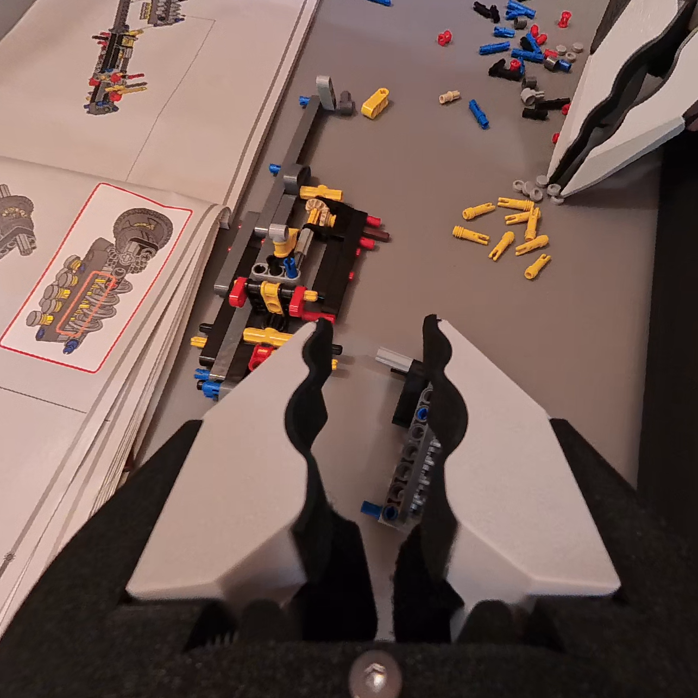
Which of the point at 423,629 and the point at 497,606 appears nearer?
the point at 497,606

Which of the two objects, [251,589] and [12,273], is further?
[12,273]

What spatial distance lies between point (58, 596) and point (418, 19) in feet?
1.385

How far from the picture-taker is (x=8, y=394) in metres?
0.204

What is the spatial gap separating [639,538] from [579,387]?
0.517ft

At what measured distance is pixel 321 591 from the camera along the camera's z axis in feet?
0.546

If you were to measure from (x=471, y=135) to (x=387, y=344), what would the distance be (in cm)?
16.8

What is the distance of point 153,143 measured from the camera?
0.280 metres

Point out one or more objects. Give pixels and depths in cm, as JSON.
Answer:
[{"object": "instruction booklet", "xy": [31, 306], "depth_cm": 22.3}, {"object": "grey studded beam sub-assembly", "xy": [412, 464], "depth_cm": 16.2}]

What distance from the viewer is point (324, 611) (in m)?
0.163

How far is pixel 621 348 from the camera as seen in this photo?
0.215m

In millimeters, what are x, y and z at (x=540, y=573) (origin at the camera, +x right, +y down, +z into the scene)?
(29, 33, 60)

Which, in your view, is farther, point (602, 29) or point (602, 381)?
point (602, 29)

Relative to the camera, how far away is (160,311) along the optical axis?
0.216 m

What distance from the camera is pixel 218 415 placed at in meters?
0.097

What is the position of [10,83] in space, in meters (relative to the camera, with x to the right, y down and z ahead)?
(-0.210, -0.165, 0.306)

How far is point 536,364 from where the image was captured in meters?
0.212

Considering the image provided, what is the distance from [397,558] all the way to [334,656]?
13.3 cm
